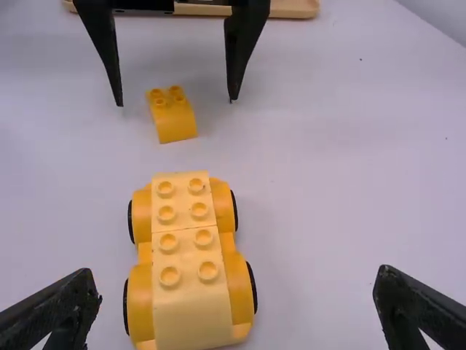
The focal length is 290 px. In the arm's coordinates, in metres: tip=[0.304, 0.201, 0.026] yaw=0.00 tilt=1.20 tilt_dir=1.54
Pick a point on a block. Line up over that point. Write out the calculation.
Block: at (170, 107)
Going straight down, the gripper lands at: (229, 315)
Gap right in the picture ≈ -0.049 m
Gap up in the picture ≈ 0.160 m
Picture right, in the arm's axes = (cos(yaw), sin(yaw)) = (cos(0.00), sin(0.00)) = (1.000, 0.000)
Picture up, in the arm's axes = (-sin(yaw), cos(yaw)) = (0.000, 1.000)
Move = gap right * picture right + gap up * picture up = -0.049 * (1.000, 0.000) + 0.160 * (0.000, 1.000) = (-0.049, 0.160) m
Target = tip + move = (0.304, 0.201) + (-0.049, 0.160) = (0.255, 0.361) m
Distance to move = sqrt((-0.049)^2 + 0.160^2) = 0.167 m
Lined up before moving (within 0.02 m)? 0.167 >= 0.02, so no
